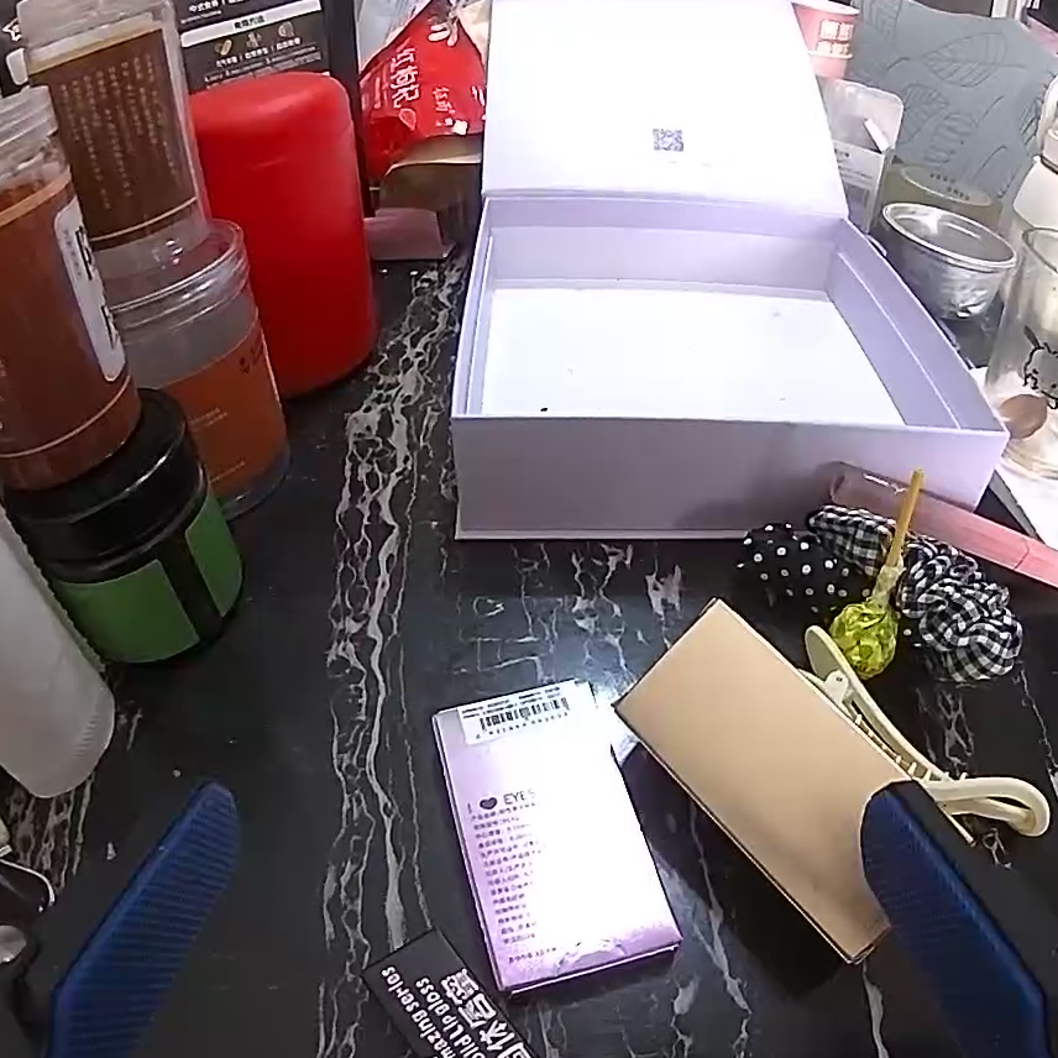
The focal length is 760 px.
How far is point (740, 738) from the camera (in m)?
0.190
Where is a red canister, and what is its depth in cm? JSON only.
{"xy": [287, 218], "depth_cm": 29.4}
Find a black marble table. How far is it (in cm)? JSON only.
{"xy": [371, 616], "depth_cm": 27.0}
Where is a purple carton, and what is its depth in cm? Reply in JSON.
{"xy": [551, 837], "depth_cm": 19.8}
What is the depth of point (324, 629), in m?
0.266
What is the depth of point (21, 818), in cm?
20.7
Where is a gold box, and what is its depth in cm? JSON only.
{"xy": [761, 786], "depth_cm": 18.3}
